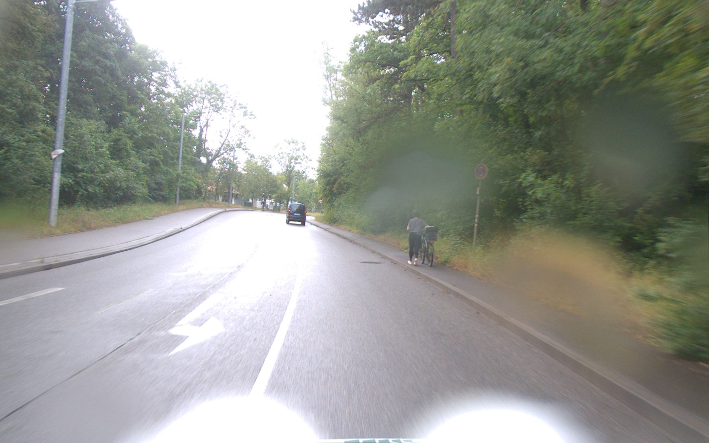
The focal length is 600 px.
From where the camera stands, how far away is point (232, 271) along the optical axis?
15469 millimetres

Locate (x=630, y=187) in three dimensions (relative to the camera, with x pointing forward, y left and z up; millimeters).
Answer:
(12518, -5676, 614)

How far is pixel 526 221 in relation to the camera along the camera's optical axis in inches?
691

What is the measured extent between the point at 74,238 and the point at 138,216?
1459 centimetres

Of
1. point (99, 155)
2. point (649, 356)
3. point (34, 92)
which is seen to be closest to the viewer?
point (649, 356)

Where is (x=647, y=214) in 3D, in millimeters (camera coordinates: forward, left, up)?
(11869, -5724, 69)

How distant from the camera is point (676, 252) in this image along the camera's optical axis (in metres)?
6.30

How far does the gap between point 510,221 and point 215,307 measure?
10.7m

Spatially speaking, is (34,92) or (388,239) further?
(388,239)

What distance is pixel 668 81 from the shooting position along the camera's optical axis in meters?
5.92

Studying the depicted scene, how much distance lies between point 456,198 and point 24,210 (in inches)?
638

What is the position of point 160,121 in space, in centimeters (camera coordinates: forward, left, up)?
(5480, 1840, 845)

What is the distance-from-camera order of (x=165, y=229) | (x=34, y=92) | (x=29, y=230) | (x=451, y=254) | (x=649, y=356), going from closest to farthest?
1. (x=649, y=356)
2. (x=451, y=254)
3. (x=29, y=230)
4. (x=34, y=92)
5. (x=165, y=229)

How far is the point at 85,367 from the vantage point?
5.96 metres

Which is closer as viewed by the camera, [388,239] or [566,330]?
[566,330]

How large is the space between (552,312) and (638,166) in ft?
17.4

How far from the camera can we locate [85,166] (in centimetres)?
3259

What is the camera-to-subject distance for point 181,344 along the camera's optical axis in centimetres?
714

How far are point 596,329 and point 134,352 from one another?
5.80 metres

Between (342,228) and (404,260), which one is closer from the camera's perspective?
(404,260)

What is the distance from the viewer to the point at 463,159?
19.8 metres

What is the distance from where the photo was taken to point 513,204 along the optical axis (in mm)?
18119

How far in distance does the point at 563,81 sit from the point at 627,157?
5.10 meters
